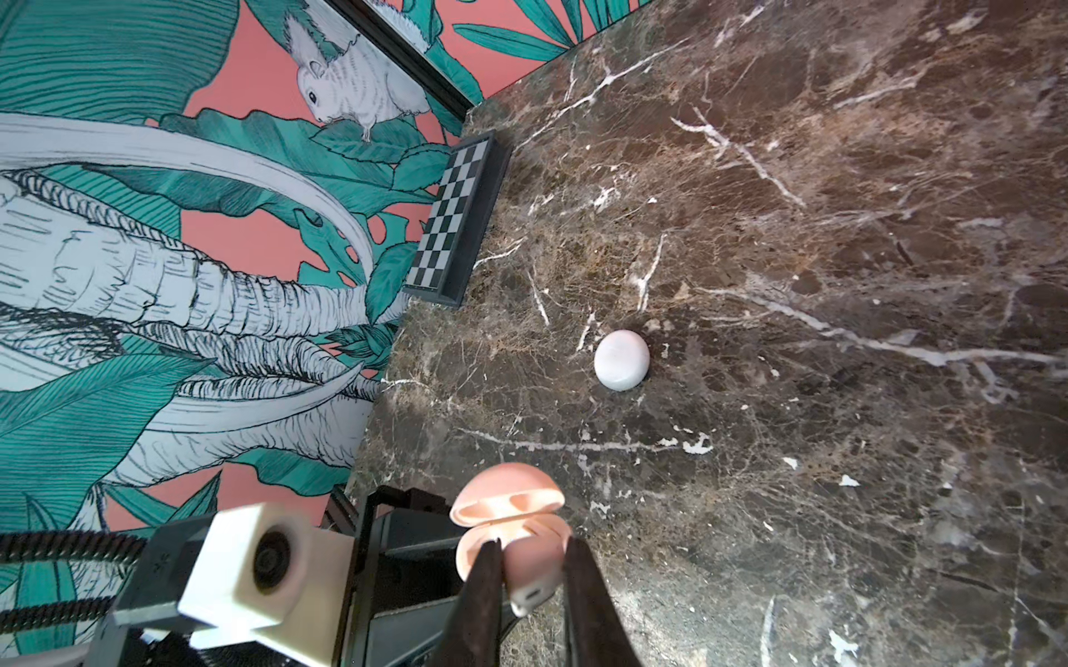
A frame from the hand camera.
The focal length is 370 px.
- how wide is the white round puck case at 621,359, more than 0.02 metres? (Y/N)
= Y
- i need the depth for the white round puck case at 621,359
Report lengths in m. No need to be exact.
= 0.32
